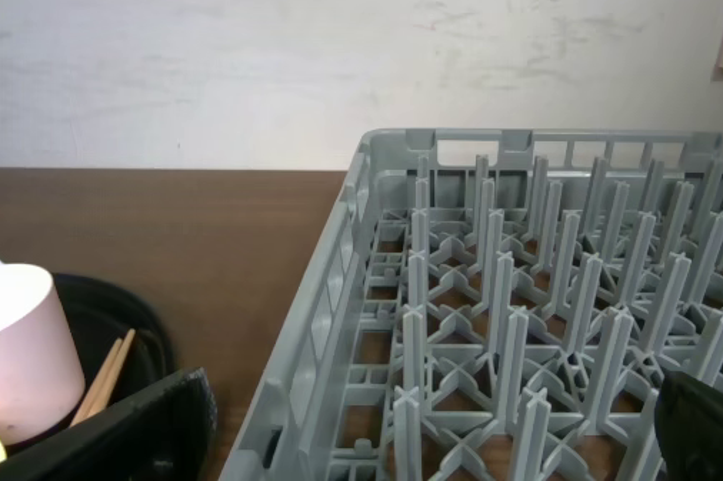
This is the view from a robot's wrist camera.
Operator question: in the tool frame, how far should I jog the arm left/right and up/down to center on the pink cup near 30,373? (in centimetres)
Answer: Left by 21.4 centimetres and down by 10.3 centimetres
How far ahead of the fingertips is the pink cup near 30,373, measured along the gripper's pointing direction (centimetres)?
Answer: 11.6 centimetres
